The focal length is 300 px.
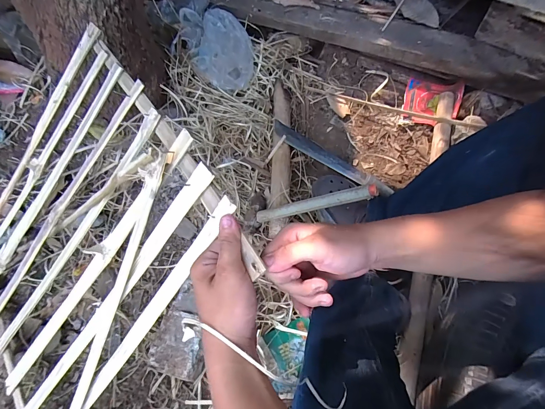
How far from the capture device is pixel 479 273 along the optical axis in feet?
0.995

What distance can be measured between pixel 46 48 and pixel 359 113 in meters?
0.762

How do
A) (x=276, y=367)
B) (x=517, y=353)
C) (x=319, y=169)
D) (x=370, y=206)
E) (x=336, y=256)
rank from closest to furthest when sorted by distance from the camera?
(x=336, y=256) < (x=517, y=353) < (x=276, y=367) < (x=370, y=206) < (x=319, y=169)

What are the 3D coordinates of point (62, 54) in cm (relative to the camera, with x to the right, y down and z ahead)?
(-42.3, -30.3, 60.9)

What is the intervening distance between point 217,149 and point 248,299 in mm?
524

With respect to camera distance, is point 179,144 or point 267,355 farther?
point 267,355

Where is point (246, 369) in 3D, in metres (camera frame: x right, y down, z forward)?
(-0.020, 0.125, 0.228)

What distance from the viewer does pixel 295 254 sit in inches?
10.31

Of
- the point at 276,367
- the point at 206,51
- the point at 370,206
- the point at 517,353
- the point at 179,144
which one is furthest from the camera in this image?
the point at 206,51

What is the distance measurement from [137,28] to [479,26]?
831 millimetres

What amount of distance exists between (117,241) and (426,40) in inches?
35.02

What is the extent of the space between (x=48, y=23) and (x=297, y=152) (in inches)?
22.63

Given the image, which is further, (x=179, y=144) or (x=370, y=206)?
(x=370, y=206)

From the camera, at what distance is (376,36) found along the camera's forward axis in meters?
0.817

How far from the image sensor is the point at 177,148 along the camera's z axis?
34.2 cm

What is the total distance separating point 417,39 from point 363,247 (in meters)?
0.782

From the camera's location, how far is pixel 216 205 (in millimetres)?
301

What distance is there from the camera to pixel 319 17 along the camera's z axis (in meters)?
0.852

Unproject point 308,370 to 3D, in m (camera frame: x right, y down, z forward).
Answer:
(0.044, 0.202, 0.367)

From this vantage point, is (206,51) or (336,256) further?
(206,51)

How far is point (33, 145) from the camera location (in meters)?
0.535

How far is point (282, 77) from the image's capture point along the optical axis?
0.864m

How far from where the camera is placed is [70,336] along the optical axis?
1.801 feet
